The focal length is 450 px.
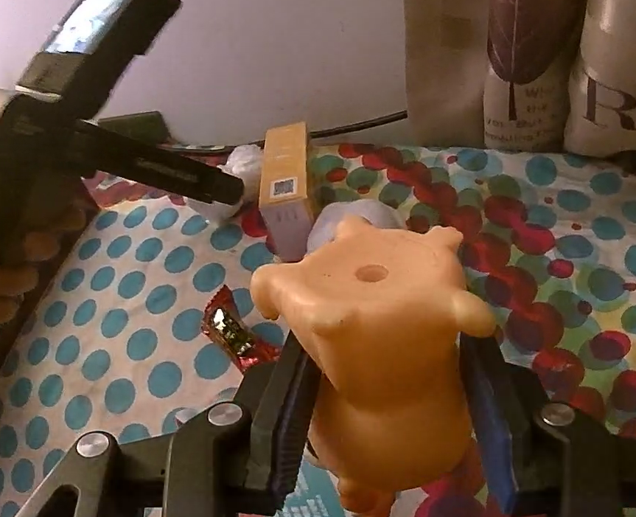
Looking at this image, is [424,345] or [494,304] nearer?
[424,345]

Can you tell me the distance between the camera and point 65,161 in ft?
0.60

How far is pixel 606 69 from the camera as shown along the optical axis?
0.19 metres

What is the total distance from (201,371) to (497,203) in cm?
21.7

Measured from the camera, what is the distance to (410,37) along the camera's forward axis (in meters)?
0.28

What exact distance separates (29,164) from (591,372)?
282mm

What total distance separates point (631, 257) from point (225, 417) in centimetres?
25.9

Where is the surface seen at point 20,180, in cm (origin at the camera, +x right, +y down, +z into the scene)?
(-13.3, -3.0, 16.7)

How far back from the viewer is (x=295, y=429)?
0.270 ft

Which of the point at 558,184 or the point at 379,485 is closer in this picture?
the point at 379,485

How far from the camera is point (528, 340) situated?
0.22m

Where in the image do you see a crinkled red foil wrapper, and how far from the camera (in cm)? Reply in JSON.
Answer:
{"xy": [235, 328], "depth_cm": 24.6}

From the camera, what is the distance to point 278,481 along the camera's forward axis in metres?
0.07

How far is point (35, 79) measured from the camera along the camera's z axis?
18.9cm

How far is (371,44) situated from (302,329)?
27.8cm

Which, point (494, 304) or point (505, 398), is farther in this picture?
point (494, 304)

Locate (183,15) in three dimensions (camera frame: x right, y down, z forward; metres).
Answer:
(-0.123, -0.202, 0.337)

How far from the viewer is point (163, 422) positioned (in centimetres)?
23.9
